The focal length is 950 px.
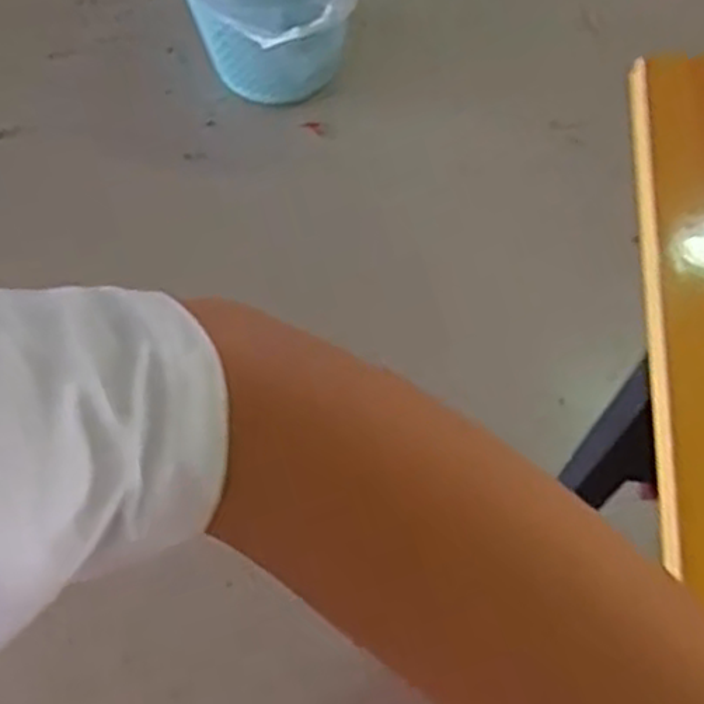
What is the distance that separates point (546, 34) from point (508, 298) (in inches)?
20.07

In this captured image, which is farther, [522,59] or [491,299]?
[522,59]

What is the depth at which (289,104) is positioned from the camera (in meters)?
1.335

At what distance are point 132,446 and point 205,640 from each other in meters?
0.832

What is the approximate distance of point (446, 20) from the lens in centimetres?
157.2

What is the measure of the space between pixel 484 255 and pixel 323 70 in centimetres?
33.7

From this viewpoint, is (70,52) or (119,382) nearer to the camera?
(119,382)

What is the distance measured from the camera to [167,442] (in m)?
0.242

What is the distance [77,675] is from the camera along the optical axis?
97.6 centimetres

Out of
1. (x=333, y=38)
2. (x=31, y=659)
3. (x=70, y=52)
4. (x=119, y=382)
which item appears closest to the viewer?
(x=119, y=382)

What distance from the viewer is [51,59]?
4.501ft

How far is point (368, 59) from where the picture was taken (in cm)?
160.5

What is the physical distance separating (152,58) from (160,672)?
2.805ft

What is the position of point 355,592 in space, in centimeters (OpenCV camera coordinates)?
(0.1, 6.3, 24.7)

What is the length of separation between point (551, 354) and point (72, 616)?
0.722 metres

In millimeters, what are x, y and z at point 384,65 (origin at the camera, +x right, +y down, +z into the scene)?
(53, -482, 1607)

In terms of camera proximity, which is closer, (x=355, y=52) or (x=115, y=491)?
(x=115, y=491)

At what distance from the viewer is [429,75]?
1596 millimetres

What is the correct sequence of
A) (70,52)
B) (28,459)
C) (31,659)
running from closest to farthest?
(28,459), (31,659), (70,52)

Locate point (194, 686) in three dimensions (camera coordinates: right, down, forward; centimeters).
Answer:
(-17.1, 36.1, 100.6)

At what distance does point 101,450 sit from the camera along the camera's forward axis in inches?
8.99

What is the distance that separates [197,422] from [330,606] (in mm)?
61

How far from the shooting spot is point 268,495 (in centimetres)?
25.6
